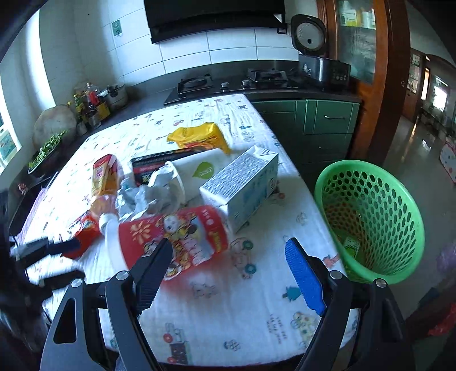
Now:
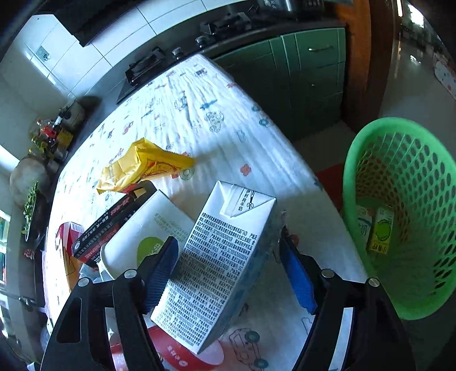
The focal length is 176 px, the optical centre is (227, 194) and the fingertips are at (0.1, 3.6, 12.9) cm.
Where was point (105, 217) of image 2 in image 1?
[169, 152]
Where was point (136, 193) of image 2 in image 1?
[194, 149]
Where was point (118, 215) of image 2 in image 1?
[180, 154]
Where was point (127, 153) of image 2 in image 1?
[200, 126]
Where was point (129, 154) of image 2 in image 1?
[201, 126]
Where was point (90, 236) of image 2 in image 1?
[154, 157]
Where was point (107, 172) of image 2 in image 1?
[181, 130]
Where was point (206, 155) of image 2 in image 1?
[239, 151]
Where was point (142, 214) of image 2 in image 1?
[206, 152]
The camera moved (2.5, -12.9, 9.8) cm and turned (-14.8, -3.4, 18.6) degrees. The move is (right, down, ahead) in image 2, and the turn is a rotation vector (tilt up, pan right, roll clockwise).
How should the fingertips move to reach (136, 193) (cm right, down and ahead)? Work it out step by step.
Same point in image 1: (194, 149)
Lens distortion: small
Without the rotation = (194, 149) rotated by (14.8, 3.4, -18.6) degrees = (180, 111)
Shift in y = 111 - 193 = -82 px
Pixels from centre = 111 - 194 = -83 px
Depth = (focal length · move down - pixels from centre · move ahead) / shift = (176 · (-12.9) - (-83) · 9.8) / (-82) = (-2270.4 - (-813.4)) / (-82) = -1457 / (-82) = 17.8 cm
Right of the camera ≈ -10.2 cm
Down from the camera ≈ 0.0 cm
From the fingertips = (right, down, depth) - fingertips = (-10.2, 0.0, 17.8) - (0.1, 3.6, 12.9) = (-10.3, -3.6, 4.9) cm
Between the fingers? no
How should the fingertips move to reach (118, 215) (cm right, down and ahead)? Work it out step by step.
Same point in image 1: (180, 154)
Lens distortion: large, but it mostly cancels out here
Without the rotation = (180, 154) rotated by (14.8, 3.4, -18.6) degrees = (169, 121)
Shift in y = 121 - 215 = -94 px
Pixels from centre = 121 - 194 = -73 px
Depth = (focal length · move down - pixels from centre · move ahead) / shift = (176 · (-12.9) - (-73) · 9.8) / (-94) = (-2270.4 - (-715.4)) / (-94) = -1555 / (-94) = 16.5 cm
Right of the camera ≈ -11.9 cm
Down from the camera ≈ 2.4 cm
From the fingertips = (right, down, depth) - fingertips = (-11.9, 2.4, 16.5) - (0.1, 3.6, 12.9) = (-12.0, -1.2, 3.6) cm
Between the fingers? no
